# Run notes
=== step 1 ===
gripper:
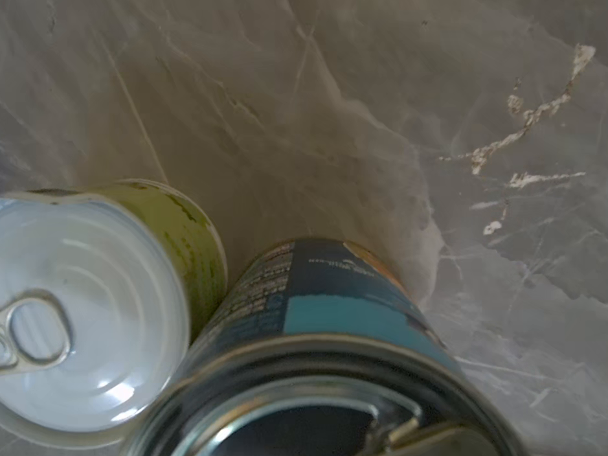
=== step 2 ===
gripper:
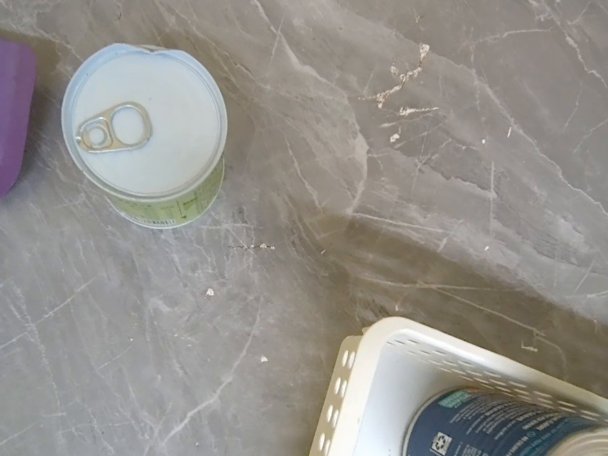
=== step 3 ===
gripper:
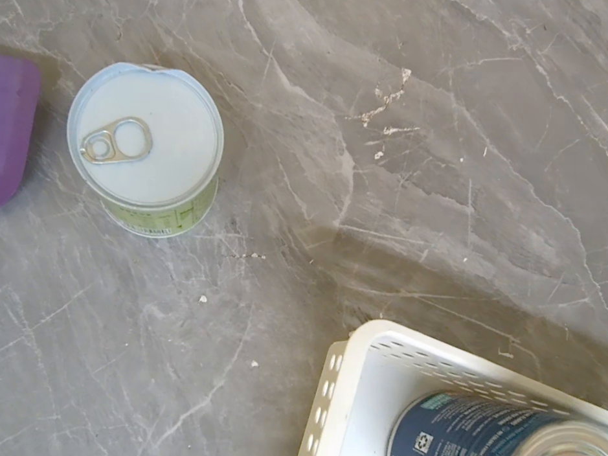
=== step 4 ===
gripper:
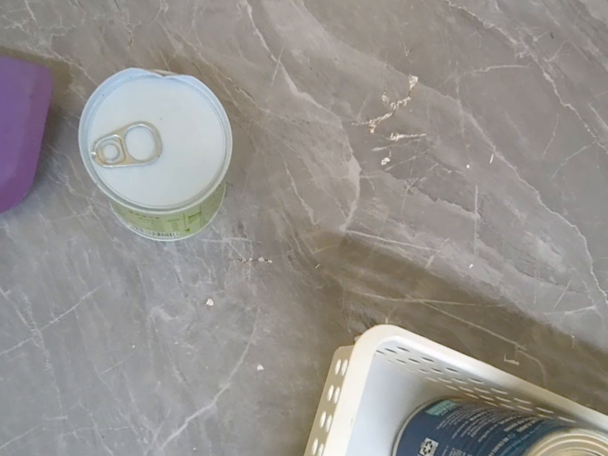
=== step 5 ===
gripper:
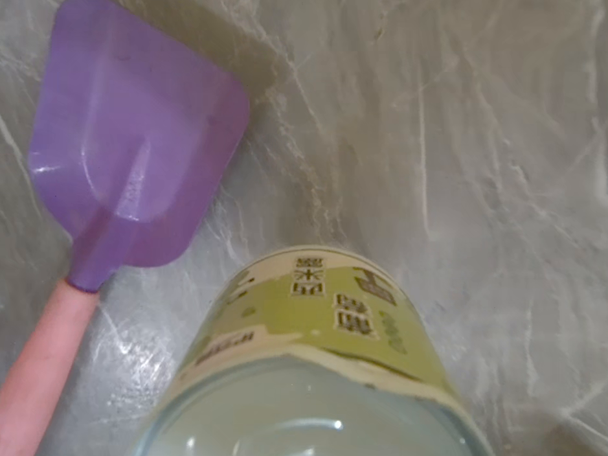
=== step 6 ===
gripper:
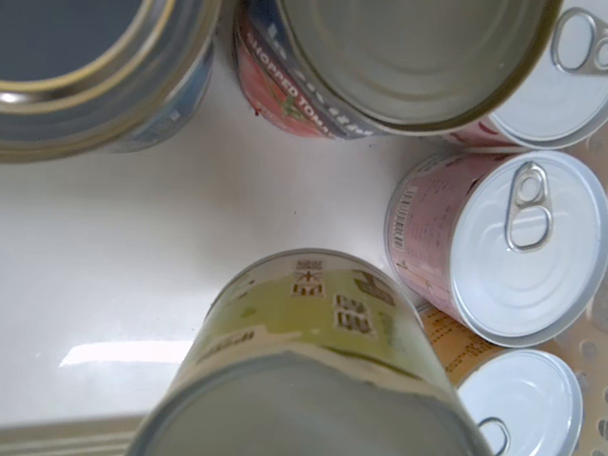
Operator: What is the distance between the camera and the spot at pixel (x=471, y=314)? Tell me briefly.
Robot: 7.0 in, roughly.
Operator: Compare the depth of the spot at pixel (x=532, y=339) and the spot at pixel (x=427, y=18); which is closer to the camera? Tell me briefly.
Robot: Going with the spot at pixel (x=427, y=18).
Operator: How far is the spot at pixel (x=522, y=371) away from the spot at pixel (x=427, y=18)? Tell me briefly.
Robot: Looks like 5.8 in.
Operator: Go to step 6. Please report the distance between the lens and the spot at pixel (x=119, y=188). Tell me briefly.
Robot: Approximately 7.7 in.
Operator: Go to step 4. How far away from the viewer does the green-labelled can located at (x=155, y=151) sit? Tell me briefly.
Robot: Close to 8.9 in.
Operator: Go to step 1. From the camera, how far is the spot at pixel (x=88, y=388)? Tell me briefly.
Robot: Depth: 5.1 in.
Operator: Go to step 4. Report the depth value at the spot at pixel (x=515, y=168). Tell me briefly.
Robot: Estimated at 13.9 in.
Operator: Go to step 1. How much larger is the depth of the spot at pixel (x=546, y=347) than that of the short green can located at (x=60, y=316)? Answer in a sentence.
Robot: It's 2.5 in deeper.
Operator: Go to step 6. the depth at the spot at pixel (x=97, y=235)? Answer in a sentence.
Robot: That's 7.7 in.
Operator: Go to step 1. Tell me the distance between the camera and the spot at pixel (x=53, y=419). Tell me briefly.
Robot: Maybe 5.2 in.
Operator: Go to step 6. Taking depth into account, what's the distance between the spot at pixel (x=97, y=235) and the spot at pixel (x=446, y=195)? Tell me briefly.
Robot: 6.1 in or so.
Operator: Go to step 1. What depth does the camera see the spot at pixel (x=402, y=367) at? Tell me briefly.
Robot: About 3.0 in from the camera.
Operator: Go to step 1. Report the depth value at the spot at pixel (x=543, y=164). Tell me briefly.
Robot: Looks like 7.1 in.
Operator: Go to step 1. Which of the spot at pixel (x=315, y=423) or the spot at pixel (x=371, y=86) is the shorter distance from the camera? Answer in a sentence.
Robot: It looks like the spot at pixel (x=315, y=423) is nearer.
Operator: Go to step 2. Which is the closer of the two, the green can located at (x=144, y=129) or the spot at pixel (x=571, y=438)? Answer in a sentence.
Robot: It looks like the spot at pixel (x=571, y=438) is nearer.
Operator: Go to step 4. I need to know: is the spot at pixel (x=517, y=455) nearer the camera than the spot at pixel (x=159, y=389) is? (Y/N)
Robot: Y
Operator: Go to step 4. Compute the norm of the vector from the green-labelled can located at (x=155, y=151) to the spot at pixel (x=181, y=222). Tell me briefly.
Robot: About 1.5 in apart.
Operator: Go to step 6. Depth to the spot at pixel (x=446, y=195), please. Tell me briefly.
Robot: Depth: 7.3 in.
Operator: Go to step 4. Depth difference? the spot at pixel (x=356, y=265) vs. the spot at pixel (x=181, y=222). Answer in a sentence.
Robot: That's about 2.4 in.
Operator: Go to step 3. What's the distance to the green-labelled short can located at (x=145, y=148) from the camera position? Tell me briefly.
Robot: 8.8 in from the camera.
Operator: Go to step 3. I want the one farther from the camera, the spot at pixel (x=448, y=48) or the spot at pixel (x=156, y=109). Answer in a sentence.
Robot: That would be the spot at pixel (x=448, y=48).
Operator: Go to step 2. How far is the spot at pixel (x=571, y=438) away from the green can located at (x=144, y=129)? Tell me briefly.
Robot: Somewhere around 8.9 in.
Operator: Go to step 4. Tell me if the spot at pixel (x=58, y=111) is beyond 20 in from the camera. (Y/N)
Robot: N
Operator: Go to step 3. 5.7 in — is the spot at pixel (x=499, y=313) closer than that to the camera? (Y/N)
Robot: N
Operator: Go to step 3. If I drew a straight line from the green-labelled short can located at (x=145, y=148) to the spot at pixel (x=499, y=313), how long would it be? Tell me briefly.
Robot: 10.4 in
